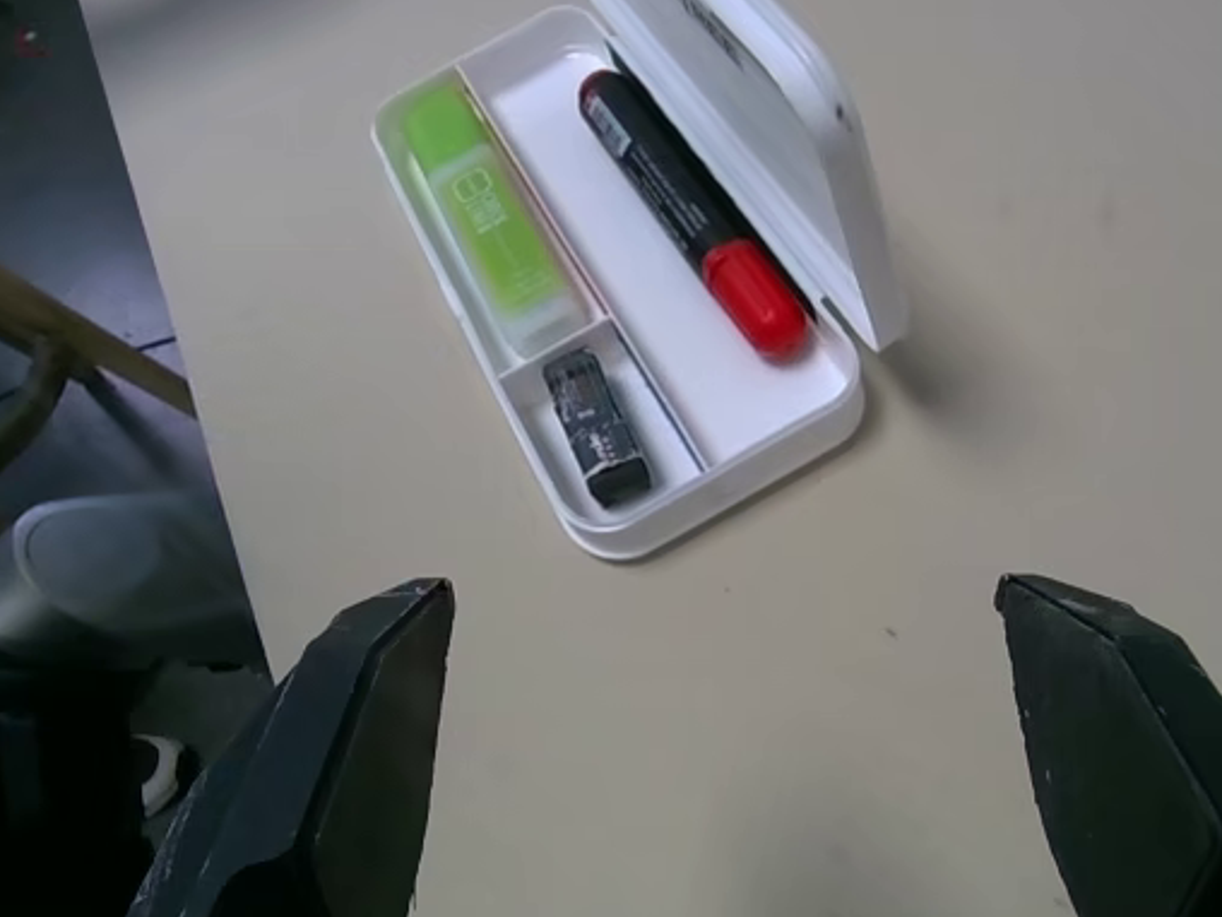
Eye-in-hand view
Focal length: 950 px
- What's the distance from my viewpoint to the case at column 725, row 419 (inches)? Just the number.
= 9.8
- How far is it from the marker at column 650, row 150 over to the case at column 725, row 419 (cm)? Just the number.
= 9.4
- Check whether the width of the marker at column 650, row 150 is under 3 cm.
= yes
